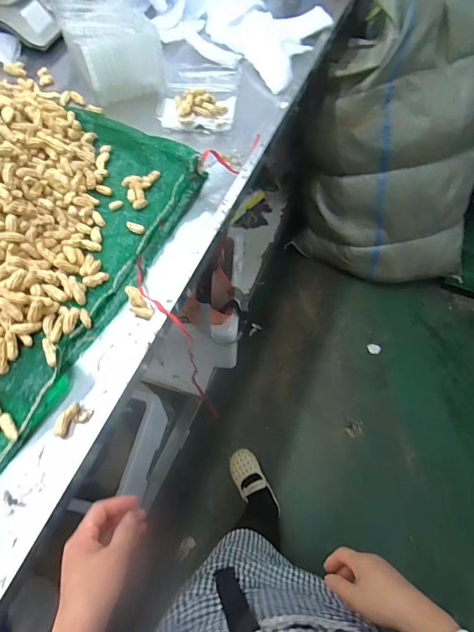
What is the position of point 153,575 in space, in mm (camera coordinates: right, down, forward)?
(-253, 789, 1089)

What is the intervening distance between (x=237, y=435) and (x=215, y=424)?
0.301 ft

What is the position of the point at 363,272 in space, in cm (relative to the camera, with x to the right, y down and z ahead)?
(55.3, -18.4, 161.7)

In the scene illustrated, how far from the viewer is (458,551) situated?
116.8 cm

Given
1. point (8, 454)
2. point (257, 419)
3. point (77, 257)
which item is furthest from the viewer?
point (257, 419)

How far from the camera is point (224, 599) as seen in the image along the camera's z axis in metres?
0.479

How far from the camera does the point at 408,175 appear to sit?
1.263 metres

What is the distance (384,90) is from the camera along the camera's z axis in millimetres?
1063

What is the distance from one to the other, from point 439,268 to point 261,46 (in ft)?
3.392

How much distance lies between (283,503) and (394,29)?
1406 millimetres

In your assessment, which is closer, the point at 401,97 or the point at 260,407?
the point at 401,97

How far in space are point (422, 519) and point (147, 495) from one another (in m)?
0.908

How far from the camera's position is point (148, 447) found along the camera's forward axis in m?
1.000

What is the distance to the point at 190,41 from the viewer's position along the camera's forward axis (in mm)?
1028

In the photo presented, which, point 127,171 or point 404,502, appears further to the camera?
point 404,502

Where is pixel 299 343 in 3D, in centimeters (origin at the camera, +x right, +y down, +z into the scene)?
(26.1, 11.7, 153.9)

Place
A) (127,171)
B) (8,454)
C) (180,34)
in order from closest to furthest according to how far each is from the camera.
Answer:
(8,454)
(127,171)
(180,34)

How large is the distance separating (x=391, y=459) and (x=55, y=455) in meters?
1.205

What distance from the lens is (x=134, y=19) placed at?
0.846 m

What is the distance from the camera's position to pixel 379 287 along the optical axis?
66.93 inches

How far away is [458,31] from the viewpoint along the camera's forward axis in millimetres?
1023

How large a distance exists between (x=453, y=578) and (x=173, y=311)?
127.9cm
